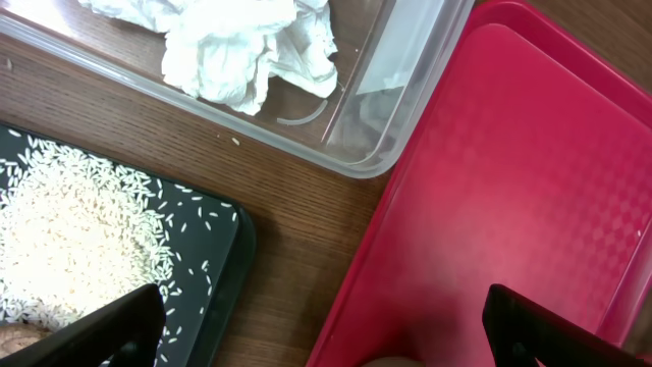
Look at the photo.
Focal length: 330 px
**How much reach is still needed along the approach axis to get level with the black tray at (222, 245)? Roughly is fine. Use a full sentence.**
The gripper's remaining advance to be level with the black tray at (222, 245) is 11 centimeters.

**How much reach is still needed along the approach axis to get level with the white tissue at (238, 41)? Roughly is fine. Use a full sentence.**
The gripper's remaining advance to be level with the white tissue at (238, 41) is 12 centimeters.

**Which horizontal and vertical shift centers the end effector on the white tissue at (238, 41)? Roughly is fine. Use a full sentence.**
Depth aside, aligning with the white tissue at (238, 41) needs a move of 5 centimeters left and 6 centimeters up.

**How far should the hand move laterally to line up with the black tray at (222, 245)? Roughly is fine. Use a full sentence.**
In the left-right direction, the black tray at (222, 245) is displaced from the claw by 7 centimeters left.

